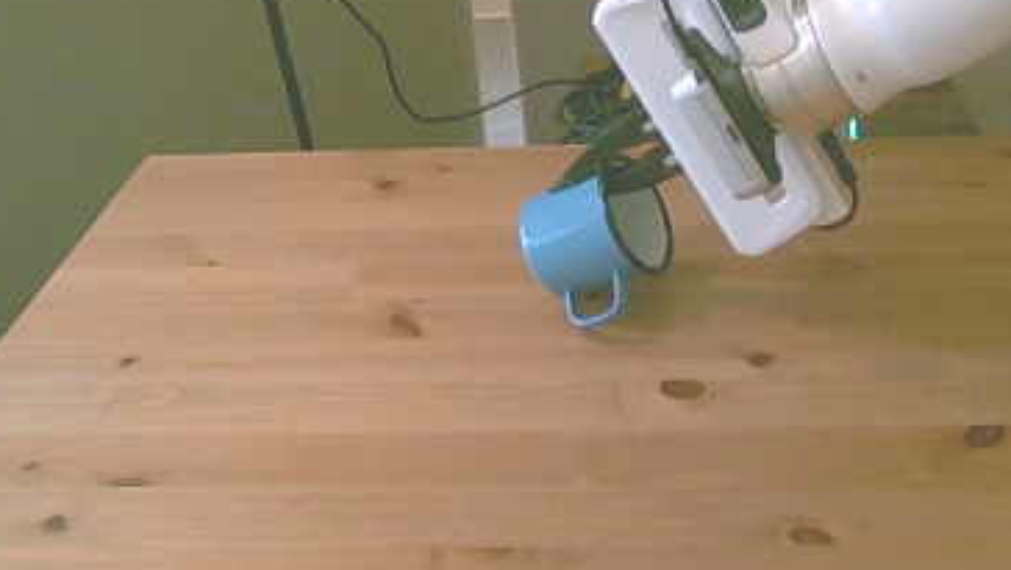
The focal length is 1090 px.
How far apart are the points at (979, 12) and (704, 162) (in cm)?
19.7
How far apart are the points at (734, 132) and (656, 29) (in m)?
0.083
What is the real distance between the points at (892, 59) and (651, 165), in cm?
18.0
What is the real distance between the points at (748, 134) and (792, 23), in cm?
8.4
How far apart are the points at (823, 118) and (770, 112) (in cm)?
3.2
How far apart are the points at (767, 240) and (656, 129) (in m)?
0.104
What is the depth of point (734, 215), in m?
0.724
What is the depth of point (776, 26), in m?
0.641
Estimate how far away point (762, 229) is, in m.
0.723
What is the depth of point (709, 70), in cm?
68.5
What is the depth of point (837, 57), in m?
0.634
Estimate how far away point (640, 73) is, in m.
0.695
